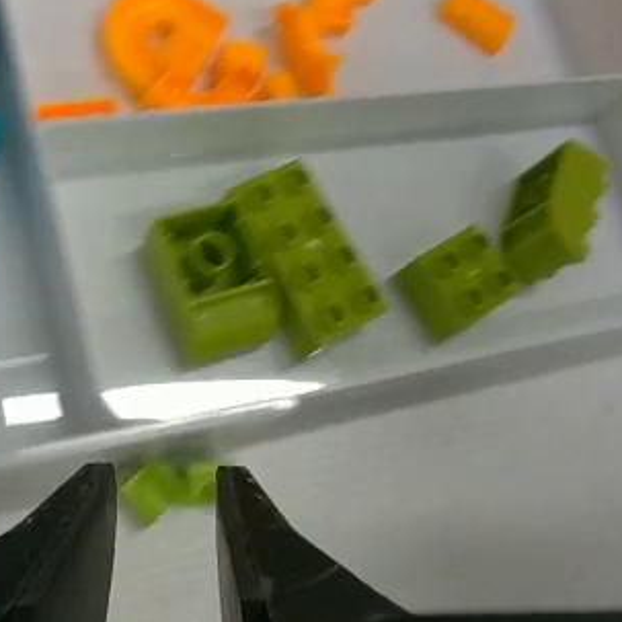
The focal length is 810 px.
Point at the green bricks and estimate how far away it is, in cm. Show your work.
Location: (274, 259)
Edge pixels: (263, 175), (344, 337)
Size in pixels = sqrt((344 - 263)^2 + (337 - 175)^2) = 181 px
Real size: about 6.2 cm
Distance = focal length * real size / size in pixels = 810 * 6.2 / 181 = 27.7 cm
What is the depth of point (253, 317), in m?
0.27
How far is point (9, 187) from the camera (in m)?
0.28
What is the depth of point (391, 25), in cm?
33.9
